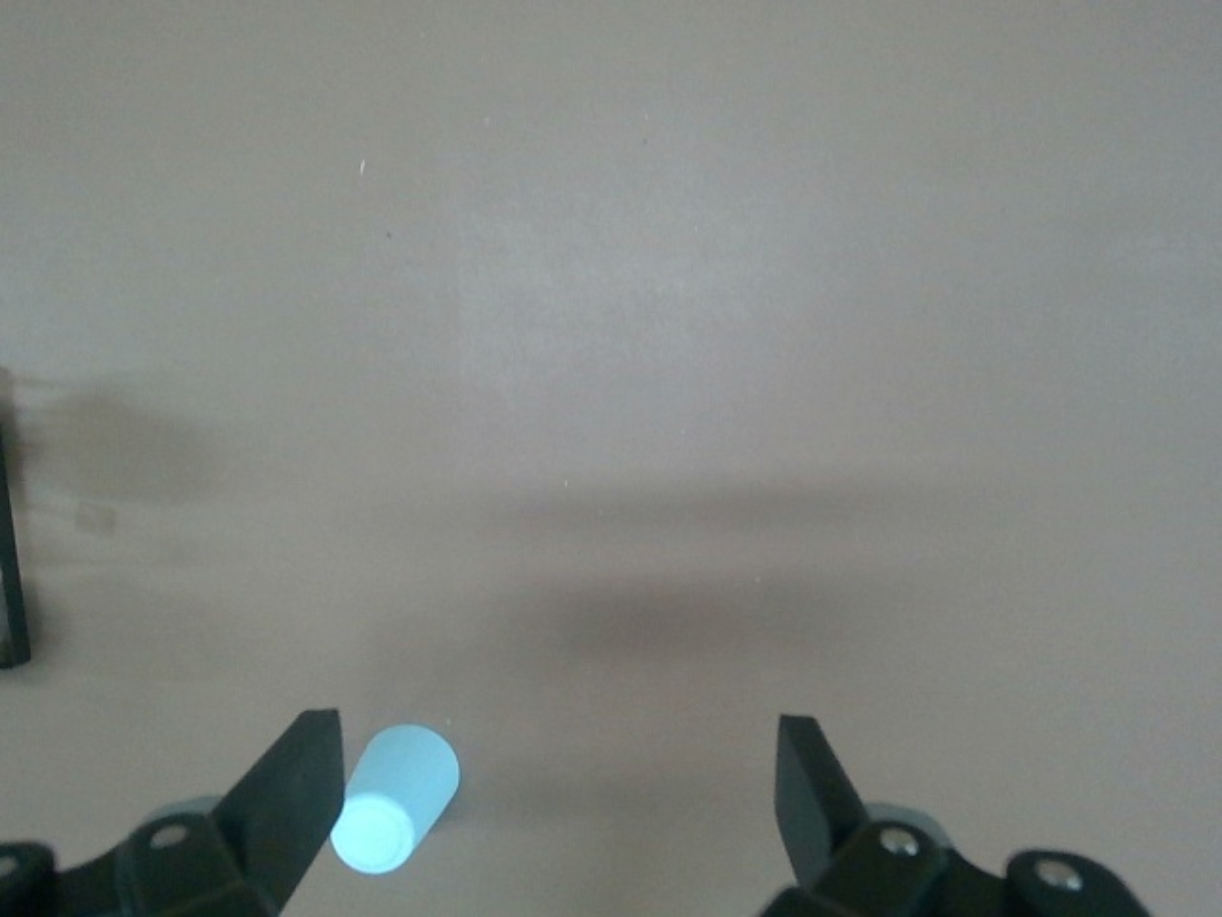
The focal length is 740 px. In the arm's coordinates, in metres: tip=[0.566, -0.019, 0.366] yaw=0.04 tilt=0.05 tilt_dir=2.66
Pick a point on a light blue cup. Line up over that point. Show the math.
Light blue cup: pixel (405, 778)
Spot straight below the gripper: (618, 498)
Gap right in the picture ≈ -0.144 m
Gap up in the picture ≈ -0.183 m
Picture right, in the arm's axes = (cos(yaw), sin(yaw)) = (cos(0.04), sin(0.04)) = (0.999, 0.040)
Picture up, in the arm's axes = (-sin(yaw), cos(yaw)) = (-0.040, 0.999)
Move = gap right × picture right + gap up × picture up = -0.144 × (0.999, 0.040) + (-0.183) × (-0.040, 0.999) = (-0.137, -0.189) m
New position = tip + move = (0.566, -0.019) + (-0.137, -0.189) = (0.429, -0.208) m
Length of the move = √((-0.137)² + (-0.189)²) = 0.233 m
Lined up before moving (within 0.02 m)? 0.233 ≥ 0.02, so no
